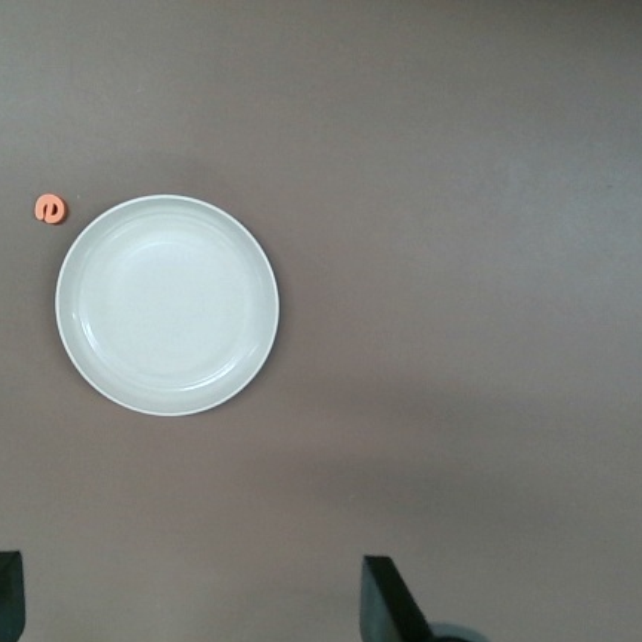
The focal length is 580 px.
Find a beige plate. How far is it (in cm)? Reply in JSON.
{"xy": [168, 305], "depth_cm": 53.2}
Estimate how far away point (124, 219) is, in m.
0.504
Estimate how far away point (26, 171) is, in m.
0.508
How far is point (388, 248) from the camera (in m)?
0.527
